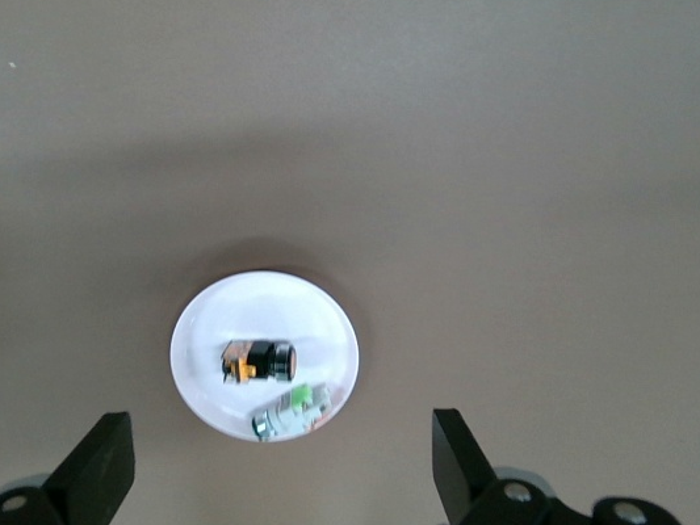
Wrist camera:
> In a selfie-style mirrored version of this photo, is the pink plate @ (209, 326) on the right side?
Yes.
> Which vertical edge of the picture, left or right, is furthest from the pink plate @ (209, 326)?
Right.
